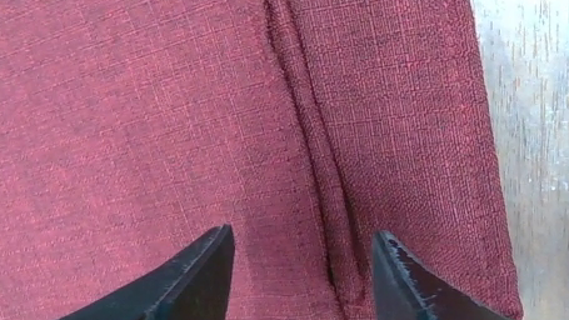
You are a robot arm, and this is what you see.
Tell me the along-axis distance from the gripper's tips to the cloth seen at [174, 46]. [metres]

Around 0.054 metres

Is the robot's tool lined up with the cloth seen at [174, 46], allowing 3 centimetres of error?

No

